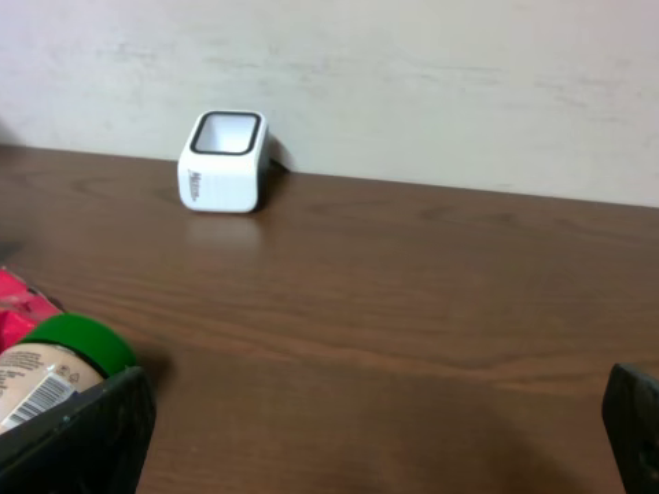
- Would taping a card over the right half of the image leave the white barcode scanner mostly uncovered?
- Yes
- Which gripper side, left or right, should face away from the white barcode scanner for a sideways push, as the camera sees it?
- Right
